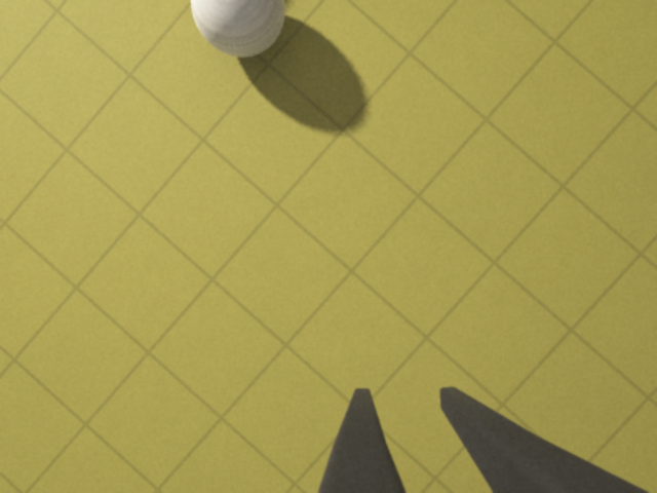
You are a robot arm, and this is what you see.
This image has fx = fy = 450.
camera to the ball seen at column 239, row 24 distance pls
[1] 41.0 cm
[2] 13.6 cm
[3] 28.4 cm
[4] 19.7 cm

[4] 19.7 cm

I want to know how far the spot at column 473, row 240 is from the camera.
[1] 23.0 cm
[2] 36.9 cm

[1] 23.0 cm

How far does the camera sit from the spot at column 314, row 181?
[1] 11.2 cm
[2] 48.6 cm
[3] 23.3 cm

[3] 23.3 cm

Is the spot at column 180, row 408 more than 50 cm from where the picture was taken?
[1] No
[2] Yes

[1] No

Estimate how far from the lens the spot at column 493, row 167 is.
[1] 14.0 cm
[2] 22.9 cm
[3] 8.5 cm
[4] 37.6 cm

[2] 22.9 cm

